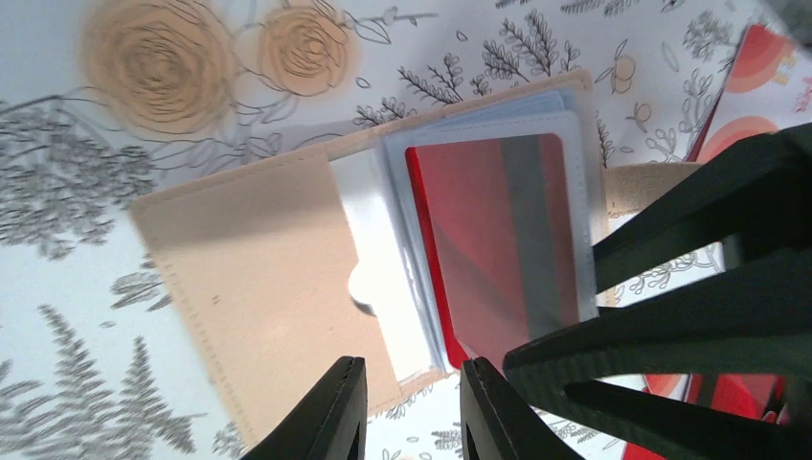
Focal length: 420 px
- vertical gripper jog to the card holder located at 246,234 in wrist frame: up by 1.2 centimetres
- the red credit card located at 469,172 L-R distance from jaws: right by 1.6 centimetres
- side shift to align with the card holder located at 246,234: left by 5.6 centimetres
- the red credit card located at 469,172 z-depth: 12.4 centimetres
- the card holder located at 246,234 distance from lens: 13.7 centimetres
